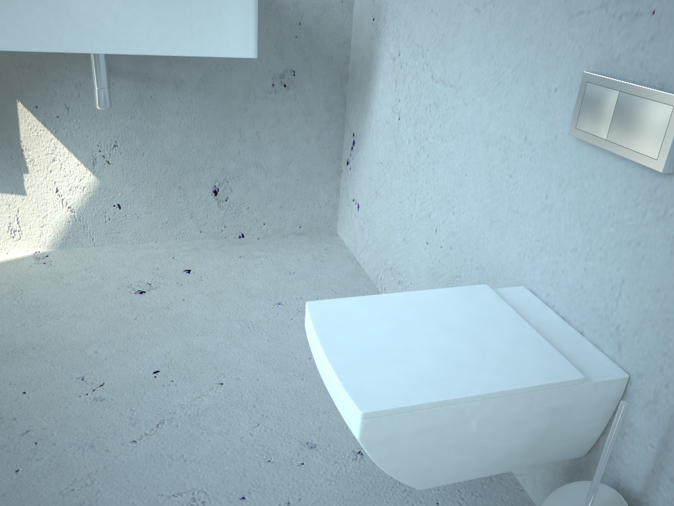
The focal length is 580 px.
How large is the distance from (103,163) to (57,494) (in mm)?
1118

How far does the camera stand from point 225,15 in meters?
1.43

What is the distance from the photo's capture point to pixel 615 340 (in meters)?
0.91

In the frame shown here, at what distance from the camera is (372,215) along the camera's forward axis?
6.14 ft

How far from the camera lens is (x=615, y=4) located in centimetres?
86

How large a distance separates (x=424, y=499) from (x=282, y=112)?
4.37 ft

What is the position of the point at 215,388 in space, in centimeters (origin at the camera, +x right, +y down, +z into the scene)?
(-29, 32, 138)

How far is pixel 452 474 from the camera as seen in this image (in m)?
0.89

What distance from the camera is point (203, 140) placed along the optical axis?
76.8 inches

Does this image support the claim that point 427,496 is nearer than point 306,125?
Yes

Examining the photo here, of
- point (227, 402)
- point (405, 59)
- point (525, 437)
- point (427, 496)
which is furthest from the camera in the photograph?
point (405, 59)

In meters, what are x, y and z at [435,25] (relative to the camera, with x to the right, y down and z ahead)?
(0.23, -0.54, 1.39)

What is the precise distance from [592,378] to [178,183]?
4.96 ft

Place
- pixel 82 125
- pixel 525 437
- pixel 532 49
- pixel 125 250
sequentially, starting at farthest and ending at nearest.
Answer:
pixel 125 250
pixel 82 125
pixel 532 49
pixel 525 437

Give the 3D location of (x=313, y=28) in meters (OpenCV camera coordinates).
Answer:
(-0.08, -0.73, 1.90)

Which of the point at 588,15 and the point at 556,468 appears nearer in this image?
the point at 588,15

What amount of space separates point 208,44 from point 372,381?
3.34ft

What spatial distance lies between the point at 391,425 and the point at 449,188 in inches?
29.1

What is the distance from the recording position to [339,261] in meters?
2.02

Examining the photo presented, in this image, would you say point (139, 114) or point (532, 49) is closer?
point (532, 49)

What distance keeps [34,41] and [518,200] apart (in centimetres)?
113

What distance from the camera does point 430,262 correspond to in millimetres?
1502

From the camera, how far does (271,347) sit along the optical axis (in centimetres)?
154
